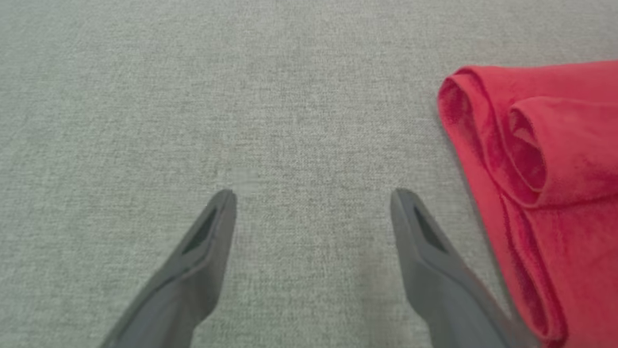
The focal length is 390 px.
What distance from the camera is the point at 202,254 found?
81 millimetres

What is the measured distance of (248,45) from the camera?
0.221 metres

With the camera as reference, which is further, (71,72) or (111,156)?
(71,72)

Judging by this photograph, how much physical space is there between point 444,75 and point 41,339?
0.685 feet

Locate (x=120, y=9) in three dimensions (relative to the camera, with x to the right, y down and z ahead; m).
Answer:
(-0.127, -0.111, 0.259)

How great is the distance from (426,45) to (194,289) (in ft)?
0.634

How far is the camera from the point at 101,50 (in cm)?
22.2

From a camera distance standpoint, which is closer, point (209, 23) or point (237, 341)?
point (237, 341)

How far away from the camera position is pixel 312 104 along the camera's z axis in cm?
18.7

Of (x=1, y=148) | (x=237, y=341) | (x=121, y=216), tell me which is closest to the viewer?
(x=237, y=341)

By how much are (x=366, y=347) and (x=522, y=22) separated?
223 millimetres

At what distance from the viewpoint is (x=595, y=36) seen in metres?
0.227

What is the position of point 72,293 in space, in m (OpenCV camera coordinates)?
(-0.084, 0.043, 0.132)

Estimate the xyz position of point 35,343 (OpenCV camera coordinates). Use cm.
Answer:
(-9.2, 5.7, 12.2)

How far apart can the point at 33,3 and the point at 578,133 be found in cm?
35.0

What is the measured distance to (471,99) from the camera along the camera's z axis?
15.7 cm

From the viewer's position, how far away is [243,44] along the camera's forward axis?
22.2cm

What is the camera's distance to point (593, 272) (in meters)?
0.129

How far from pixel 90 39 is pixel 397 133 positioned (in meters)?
0.192

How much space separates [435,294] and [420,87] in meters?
0.139

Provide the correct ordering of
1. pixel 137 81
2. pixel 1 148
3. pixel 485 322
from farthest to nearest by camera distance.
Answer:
pixel 137 81 > pixel 1 148 > pixel 485 322

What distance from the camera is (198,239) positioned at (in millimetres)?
89

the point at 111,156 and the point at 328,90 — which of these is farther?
the point at 328,90
